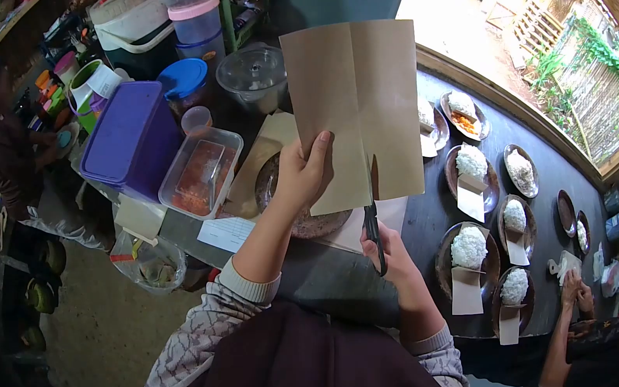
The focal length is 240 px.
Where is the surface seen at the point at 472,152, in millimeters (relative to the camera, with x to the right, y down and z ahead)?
(406, -92, 491)

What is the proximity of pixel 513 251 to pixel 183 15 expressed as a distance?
37.92 inches

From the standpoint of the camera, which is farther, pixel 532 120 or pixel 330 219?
pixel 532 120

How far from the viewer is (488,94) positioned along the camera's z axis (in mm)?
624

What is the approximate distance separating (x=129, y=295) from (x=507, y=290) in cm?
162.8

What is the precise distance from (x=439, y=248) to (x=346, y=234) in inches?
7.56

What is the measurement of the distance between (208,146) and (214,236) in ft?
0.563

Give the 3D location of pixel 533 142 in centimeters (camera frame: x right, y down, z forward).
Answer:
(85.2, -16.3, 59.1)

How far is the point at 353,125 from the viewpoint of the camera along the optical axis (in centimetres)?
30.4

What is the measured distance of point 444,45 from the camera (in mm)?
1989

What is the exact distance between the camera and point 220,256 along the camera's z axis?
41.3 centimetres

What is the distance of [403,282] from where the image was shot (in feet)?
1.099

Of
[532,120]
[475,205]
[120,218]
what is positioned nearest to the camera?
[120,218]

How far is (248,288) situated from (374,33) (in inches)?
15.04

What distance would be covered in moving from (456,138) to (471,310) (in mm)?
424

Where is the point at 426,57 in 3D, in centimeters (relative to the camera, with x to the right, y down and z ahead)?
(39.4, -44.6, 63.9)

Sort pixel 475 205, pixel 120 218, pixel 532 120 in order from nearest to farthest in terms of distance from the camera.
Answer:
pixel 120 218
pixel 475 205
pixel 532 120

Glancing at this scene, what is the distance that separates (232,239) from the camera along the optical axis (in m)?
0.428

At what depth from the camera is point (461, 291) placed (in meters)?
0.387

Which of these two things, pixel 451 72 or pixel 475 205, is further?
pixel 451 72

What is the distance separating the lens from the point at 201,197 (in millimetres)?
408

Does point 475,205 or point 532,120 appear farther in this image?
point 532,120

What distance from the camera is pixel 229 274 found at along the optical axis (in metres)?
0.339
